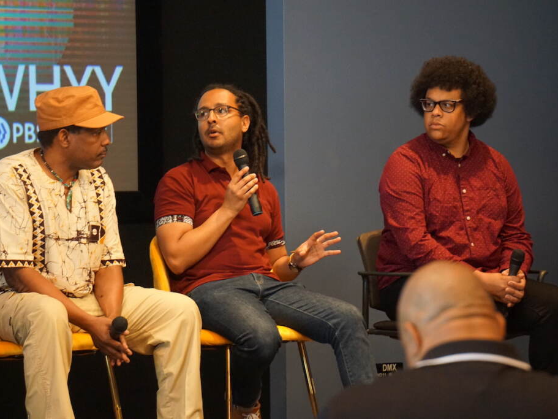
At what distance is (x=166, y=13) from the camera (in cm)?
833

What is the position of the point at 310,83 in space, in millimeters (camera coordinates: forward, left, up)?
(8259, -161, 649)

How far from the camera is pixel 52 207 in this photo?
6.15 meters

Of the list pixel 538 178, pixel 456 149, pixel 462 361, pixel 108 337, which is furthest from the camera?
pixel 538 178

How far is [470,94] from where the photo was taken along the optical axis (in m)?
7.32

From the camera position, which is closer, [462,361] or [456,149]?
[462,361]

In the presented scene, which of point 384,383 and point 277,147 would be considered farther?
point 277,147

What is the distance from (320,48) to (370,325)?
58.3 inches

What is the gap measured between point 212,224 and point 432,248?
3.11 ft

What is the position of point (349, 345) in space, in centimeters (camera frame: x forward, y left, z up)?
(625, -28, -53)

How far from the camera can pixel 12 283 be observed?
19.4ft

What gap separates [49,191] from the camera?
243 inches

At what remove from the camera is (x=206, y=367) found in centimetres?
851

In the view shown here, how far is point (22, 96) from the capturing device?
7.85 m

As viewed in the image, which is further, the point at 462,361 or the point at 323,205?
the point at 323,205

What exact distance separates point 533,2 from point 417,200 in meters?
2.28

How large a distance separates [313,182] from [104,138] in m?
2.03

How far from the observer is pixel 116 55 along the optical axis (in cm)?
812

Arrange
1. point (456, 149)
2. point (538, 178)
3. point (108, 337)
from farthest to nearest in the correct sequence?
point (538, 178) → point (456, 149) → point (108, 337)

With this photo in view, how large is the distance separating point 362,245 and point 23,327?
2.21m

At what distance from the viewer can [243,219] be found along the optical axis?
23.0 feet

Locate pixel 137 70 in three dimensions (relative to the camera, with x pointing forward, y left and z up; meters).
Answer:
(8.19, 0.73, 0.71)

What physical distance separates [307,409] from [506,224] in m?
1.56
